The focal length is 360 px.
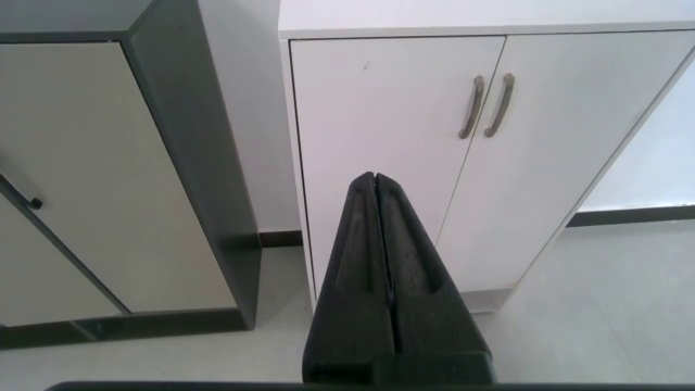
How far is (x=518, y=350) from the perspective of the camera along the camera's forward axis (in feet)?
3.44

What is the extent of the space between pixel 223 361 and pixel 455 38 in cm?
99.6

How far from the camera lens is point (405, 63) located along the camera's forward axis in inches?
18.39

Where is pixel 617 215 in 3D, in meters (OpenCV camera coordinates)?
(1.021, 0.050, 1.329)

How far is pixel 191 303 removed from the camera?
90.1cm

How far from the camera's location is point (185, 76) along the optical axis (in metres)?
0.61

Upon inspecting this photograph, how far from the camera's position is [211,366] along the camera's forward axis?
101.1 cm

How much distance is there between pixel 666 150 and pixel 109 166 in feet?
4.86

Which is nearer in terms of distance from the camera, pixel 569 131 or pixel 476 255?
pixel 569 131

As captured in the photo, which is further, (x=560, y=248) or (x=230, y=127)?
(x=560, y=248)

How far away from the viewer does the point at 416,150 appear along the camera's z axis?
586mm

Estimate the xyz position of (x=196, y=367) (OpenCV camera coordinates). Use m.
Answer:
(-0.413, 0.464, 1.009)

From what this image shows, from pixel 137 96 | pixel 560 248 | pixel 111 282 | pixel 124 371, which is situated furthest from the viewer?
pixel 560 248

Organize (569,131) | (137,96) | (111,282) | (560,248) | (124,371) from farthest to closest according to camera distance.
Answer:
(560,248), (124,371), (111,282), (569,131), (137,96)

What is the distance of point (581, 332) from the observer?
108.0 cm

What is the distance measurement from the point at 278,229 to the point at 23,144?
0.77m

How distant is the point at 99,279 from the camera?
0.79m

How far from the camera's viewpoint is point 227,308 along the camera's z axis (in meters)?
0.94

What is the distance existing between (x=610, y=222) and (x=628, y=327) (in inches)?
16.24

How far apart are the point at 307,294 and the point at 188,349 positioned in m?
0.37

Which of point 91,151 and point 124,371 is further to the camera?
point 124,371

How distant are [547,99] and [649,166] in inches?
36.69

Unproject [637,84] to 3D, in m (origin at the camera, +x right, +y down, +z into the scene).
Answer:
(0.445, -0.178, 0.538)
